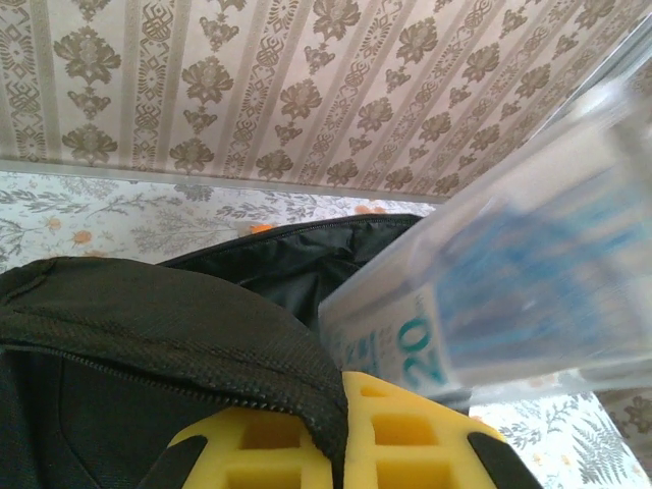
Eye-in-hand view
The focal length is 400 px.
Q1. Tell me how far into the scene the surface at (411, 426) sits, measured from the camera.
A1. 0.071 m

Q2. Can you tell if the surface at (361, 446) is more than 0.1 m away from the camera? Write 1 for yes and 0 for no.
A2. 0

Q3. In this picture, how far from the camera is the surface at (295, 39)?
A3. 0.532 m

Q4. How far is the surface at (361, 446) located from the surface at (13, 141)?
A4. 0.660 m

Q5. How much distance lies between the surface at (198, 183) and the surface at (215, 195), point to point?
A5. 0.036 m

